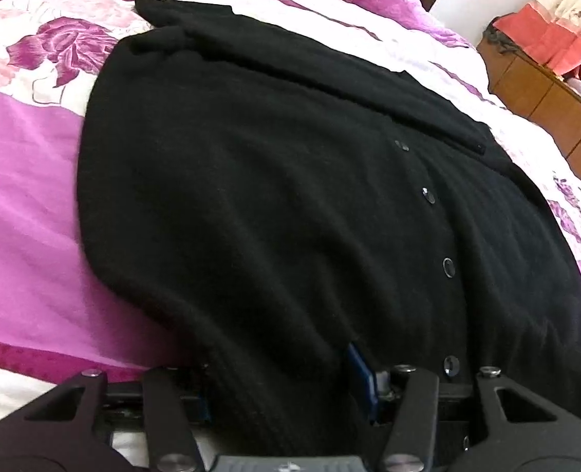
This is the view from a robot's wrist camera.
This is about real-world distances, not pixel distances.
> What's the straight distance from the spot at (516, 4) over to the spot at (98, 276)?
Roughly 2997mm
> Need the farther of the spot at (476, 337) and the spot at (320, 116) from the camera.
The spot at (320, 116)
> Camera-to-spot at (232, 260) range?
Roughly 134mm
> what depth is the spot at (44, 20) at
Roughly 207mm
> What is the direct line distance between the spot at (320, 116) and the spot at (104, 99)?
Roughly 140mm
> Find the depth of the spot at (516, 4).
Roughly 1990mm
> What depth would a depth sensor at the camera report for the spot at (98, 276)?
Roughly 115mm
> Depth to the spot at (104, 99), please.
Roughly 161mm
